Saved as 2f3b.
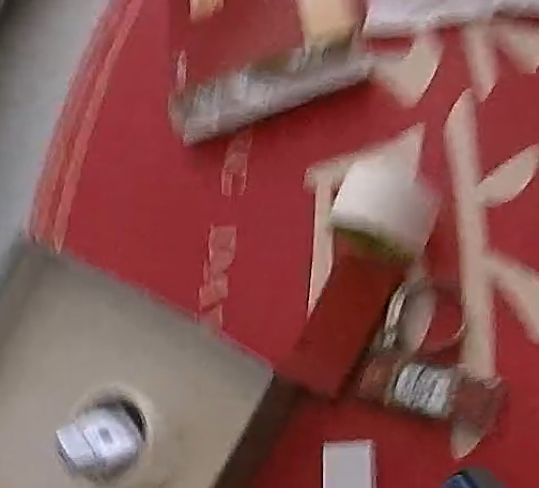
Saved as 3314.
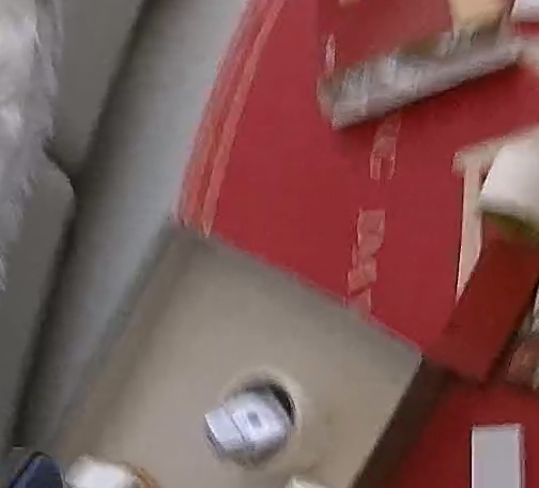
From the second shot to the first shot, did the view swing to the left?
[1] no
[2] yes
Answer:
1
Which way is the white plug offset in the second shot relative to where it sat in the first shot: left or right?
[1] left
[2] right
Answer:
2
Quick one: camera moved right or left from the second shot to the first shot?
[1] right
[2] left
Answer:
1
